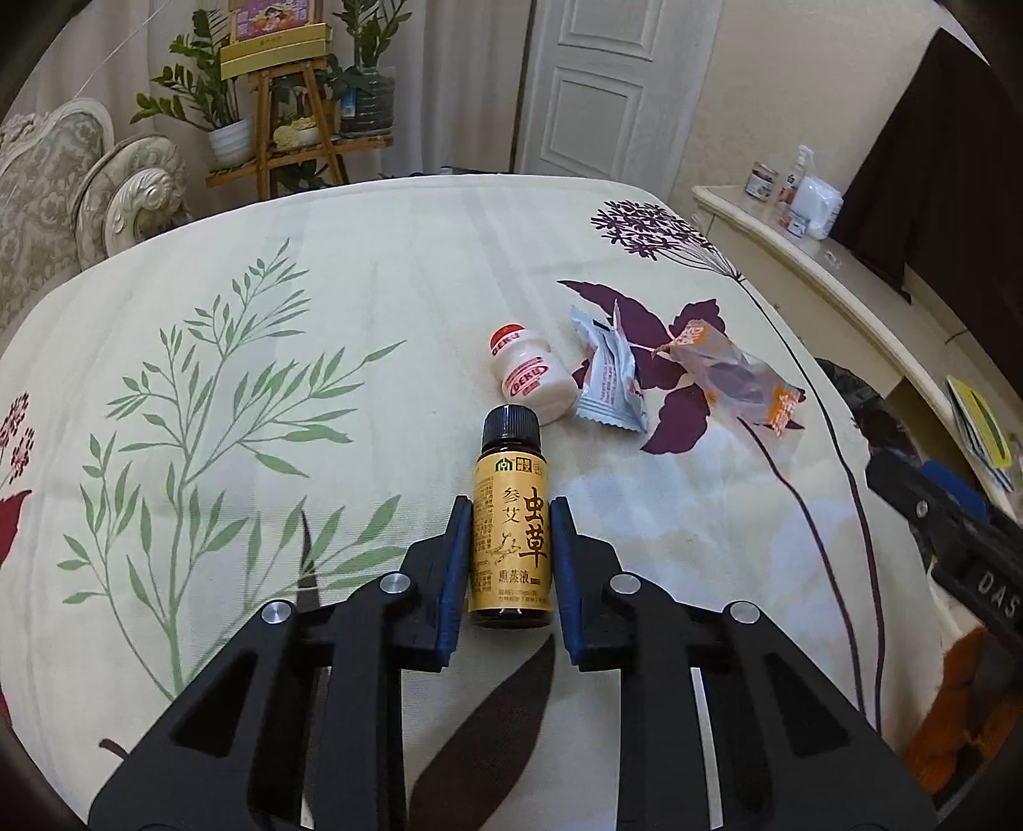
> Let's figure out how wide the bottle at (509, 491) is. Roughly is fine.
Roughly 2 centimetres.
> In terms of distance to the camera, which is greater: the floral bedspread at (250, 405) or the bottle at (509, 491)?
The floral bedspread.
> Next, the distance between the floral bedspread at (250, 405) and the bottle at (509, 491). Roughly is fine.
Roughly 12 centimetres.
